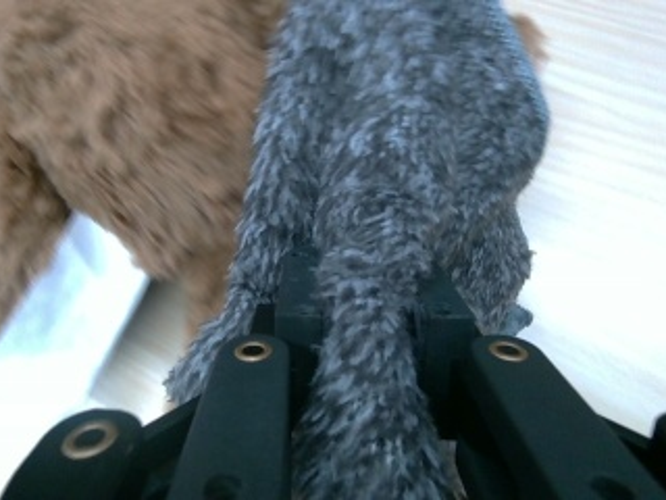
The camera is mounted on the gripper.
From the camera's viewpoint, the farther of the spot at (26, 263) and the grey fuzzy cloth near (396, 178) is the spot at (26, 263).
The camera's distance to the spot at (423, 144) comes out to 9.4 centimeters.
Comparing the spot at (423, 321) and the spot at (38, 148), the smaller distance from the camera belongs to the spot at (423, 321).
